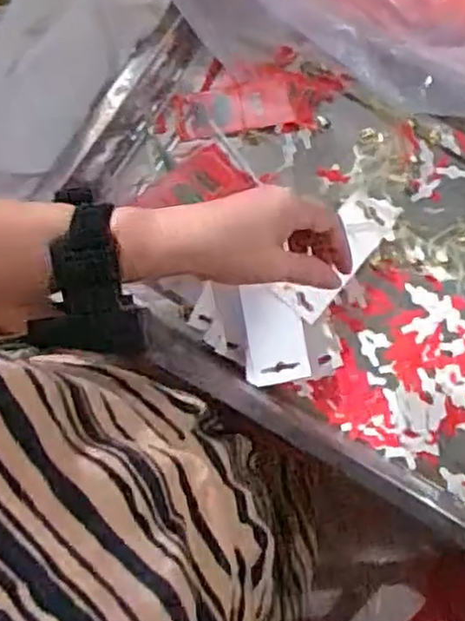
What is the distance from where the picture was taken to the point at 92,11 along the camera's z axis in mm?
568

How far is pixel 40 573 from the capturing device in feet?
0.882

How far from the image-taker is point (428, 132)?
0.601 metres

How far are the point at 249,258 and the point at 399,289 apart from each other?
0.667 ft

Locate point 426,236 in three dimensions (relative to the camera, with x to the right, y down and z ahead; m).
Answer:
(0.172, -0.066, 0.591)

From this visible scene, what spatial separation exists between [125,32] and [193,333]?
10.13 inches

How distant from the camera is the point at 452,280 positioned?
0.581m

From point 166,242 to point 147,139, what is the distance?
242 mm

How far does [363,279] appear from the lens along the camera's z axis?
23.21 inches

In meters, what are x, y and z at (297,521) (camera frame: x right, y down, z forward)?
(0.067, 0.204, 0.689)

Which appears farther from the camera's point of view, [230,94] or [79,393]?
[230,94]

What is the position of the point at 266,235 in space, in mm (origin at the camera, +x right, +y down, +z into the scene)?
(23, -48, 433)

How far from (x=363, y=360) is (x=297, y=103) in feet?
0.791

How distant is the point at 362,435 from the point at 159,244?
25.4cm

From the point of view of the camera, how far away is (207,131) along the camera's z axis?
63.4cm

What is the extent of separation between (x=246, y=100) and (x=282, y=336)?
22.4 cm

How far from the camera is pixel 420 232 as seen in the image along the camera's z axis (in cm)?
59.3

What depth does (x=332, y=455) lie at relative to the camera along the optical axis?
53.3cm

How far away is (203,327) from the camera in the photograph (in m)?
0.599
